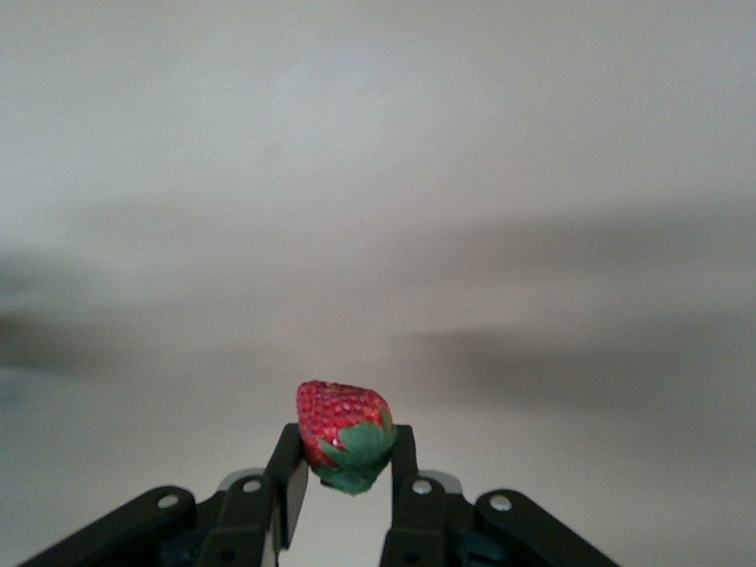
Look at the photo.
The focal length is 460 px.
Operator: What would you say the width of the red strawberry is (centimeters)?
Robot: 3.0 centimeters.
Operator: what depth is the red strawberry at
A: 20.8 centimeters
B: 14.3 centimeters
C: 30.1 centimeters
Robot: B: 14.3 centimeters
